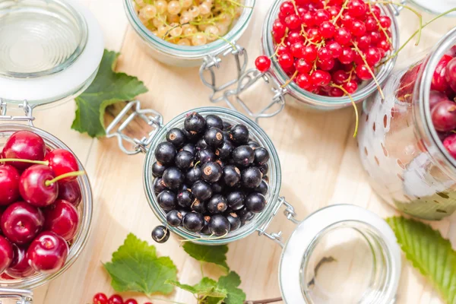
[request] Quick check: how far is the pile of berries located at (210, 177) from the green leaf located at (104, 96)? Tell me briefly.
[reply] Around 0.125m, point to point.
[request] Looking at this photo, is the metal clasp located at (249, 83) farther from the camera than the cherry located at (38, 186)? True or false?
[reply] True.
[request] How far from the camera would you say the glass jar located at (307, 232) is? Tell me briefly.
[reply] About 0.529m.
[request] how far apart the metal clasp located at (249, 83) and the cherry located at (38, 186)
Tell me briefly.
[reply] Somewhere around 0.176m.
[request] Quick one: depth of the green leaf located at (104, 96)? Tell me briefly.
[reply] About 0.557m from the camera.
[request] Say which is nearer to the lens: pixel (119, 193) or the pile of berries located at (210, 177). Tell me briefly.
[reply] Should be the pile of berries located at (210, 177).
